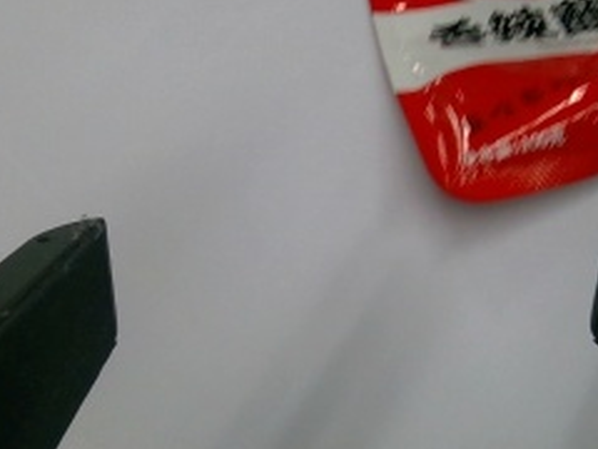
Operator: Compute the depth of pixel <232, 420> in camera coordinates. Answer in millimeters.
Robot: 173mm
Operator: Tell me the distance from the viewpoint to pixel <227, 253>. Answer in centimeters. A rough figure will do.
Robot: 20cm
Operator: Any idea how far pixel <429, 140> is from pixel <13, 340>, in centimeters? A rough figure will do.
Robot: 16cm
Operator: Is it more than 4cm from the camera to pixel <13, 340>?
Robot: yep
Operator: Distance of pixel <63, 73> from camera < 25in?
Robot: yep
